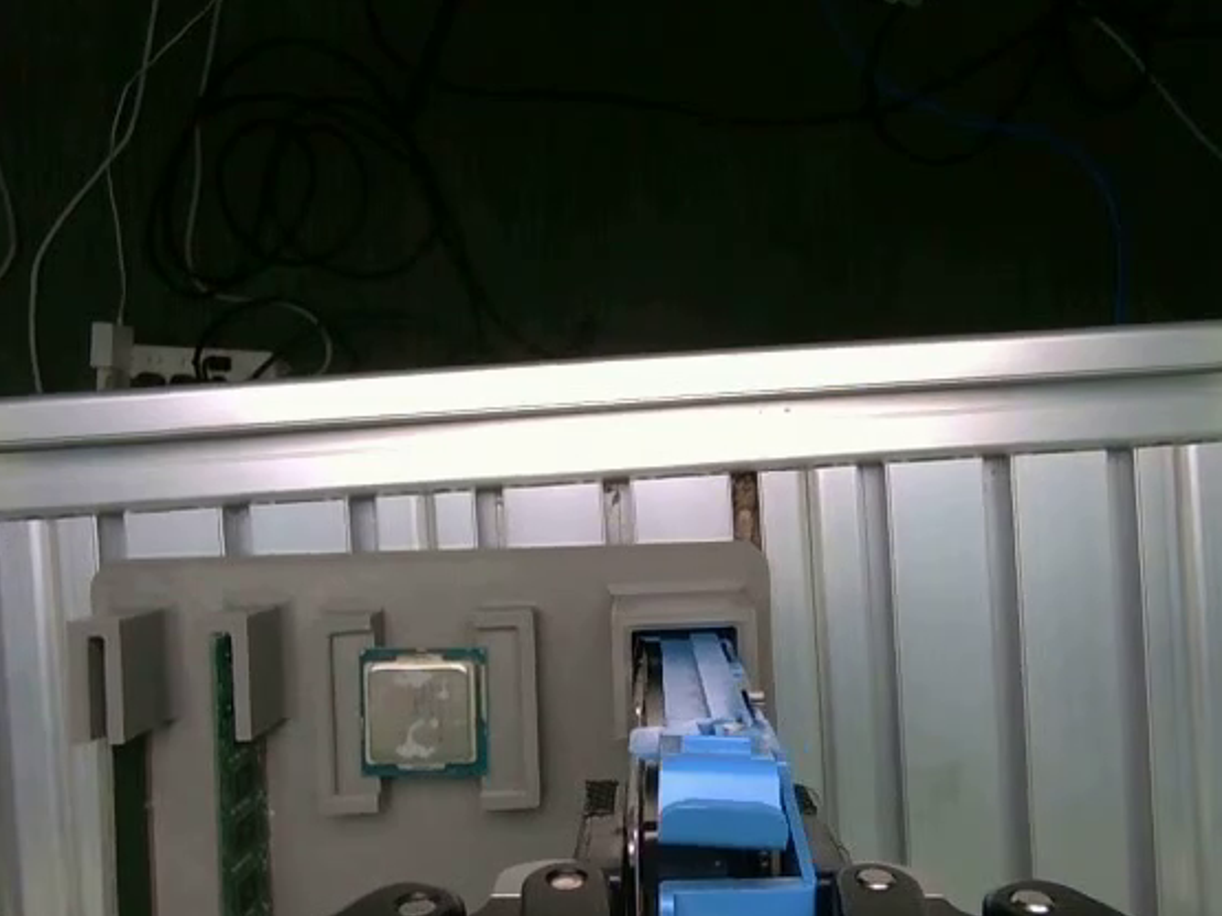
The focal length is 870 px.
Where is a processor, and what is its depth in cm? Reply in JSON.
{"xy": [423, 714], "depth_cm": 25.1}
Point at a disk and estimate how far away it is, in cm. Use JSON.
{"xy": [696, 681], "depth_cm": 18.5}
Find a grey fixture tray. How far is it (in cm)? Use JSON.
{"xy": [181, 591], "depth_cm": 26.4}
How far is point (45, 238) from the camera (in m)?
1.102
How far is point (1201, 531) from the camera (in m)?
0.273
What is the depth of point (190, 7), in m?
1.091
